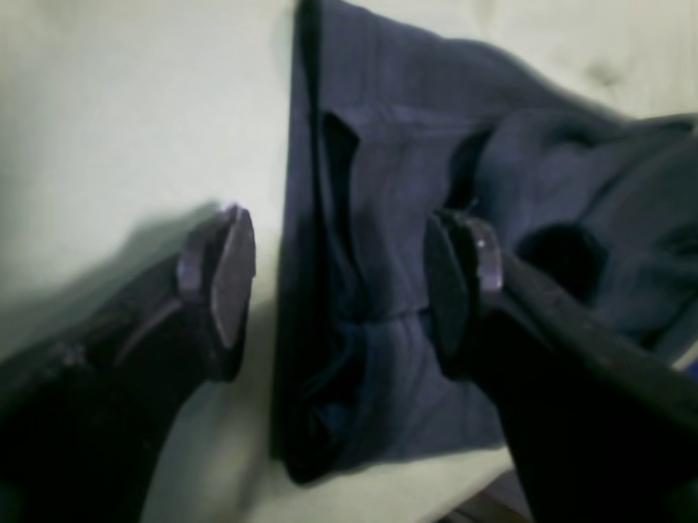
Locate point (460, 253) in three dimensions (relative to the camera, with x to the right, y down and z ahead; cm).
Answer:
(2.4, -0.2, 8.4)

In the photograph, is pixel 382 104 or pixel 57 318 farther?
pixel 382 104

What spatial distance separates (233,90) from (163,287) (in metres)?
0.074

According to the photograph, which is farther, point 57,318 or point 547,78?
point 547,78

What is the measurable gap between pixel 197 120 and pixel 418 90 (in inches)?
3.15

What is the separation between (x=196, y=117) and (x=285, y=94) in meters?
0.031

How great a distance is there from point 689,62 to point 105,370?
1.409 ft

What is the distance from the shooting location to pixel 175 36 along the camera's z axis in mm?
114

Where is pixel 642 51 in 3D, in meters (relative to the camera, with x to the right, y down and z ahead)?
(0.195, -0.140, 0.264)

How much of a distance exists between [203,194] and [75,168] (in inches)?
1.29

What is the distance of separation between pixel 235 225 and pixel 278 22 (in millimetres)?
80

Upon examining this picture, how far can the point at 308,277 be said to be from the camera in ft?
0.426

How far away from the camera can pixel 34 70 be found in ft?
0.317

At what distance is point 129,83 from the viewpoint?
0.353ft

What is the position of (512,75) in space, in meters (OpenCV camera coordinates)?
(0.073, -0.082, 0.176)

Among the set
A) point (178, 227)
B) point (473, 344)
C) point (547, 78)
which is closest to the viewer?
point (473, 344)

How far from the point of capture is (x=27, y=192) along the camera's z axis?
97 millimetres

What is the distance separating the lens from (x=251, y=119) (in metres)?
0.126

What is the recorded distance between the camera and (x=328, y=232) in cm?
13.1

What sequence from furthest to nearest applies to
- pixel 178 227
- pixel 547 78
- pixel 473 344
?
pixel 547 78
pixel 178 227
pixel 473 344

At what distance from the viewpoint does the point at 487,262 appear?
7.7 cm

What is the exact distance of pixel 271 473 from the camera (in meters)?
0.132
